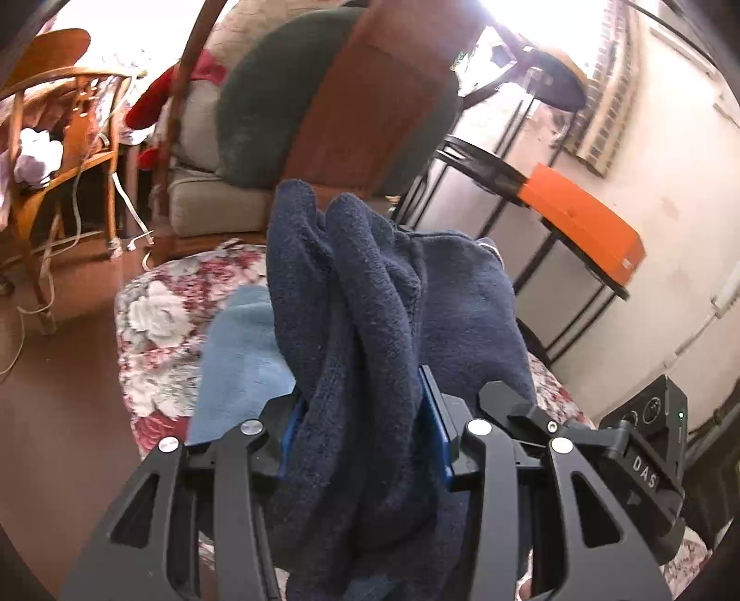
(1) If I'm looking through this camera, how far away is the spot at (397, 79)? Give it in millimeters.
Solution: 314 millimeters
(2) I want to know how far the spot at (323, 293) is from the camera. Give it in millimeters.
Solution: 102 millimeters
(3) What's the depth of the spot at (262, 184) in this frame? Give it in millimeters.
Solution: 400 millimeters
